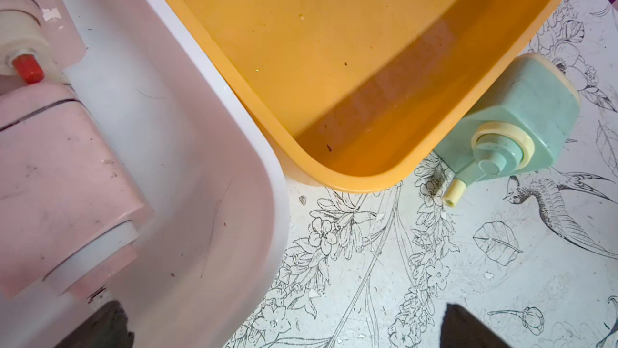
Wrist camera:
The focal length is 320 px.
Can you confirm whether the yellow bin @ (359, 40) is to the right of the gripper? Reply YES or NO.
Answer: YES
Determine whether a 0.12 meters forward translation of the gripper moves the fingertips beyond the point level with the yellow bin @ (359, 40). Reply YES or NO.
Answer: NO
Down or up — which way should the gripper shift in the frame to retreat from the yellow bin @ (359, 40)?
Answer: down
